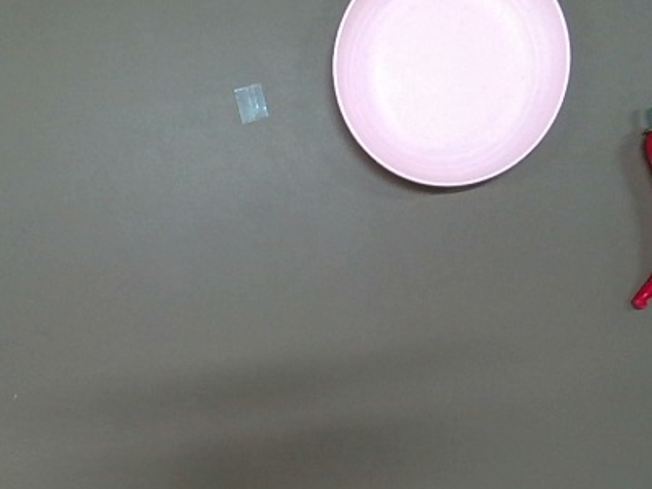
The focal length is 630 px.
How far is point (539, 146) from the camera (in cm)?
54.8
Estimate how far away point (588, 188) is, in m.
0.55
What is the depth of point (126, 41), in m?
0.54
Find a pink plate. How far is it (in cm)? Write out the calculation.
Location: (452, 63)
Opposite edges: (333, 62), (570, 62)
Span in the image = 570 - 333 = 237 px
Real span ≈ 19.7 cm
Depth = focal length · real span / span in the image = 630 · 19.7 / 237 = 52.4 cm
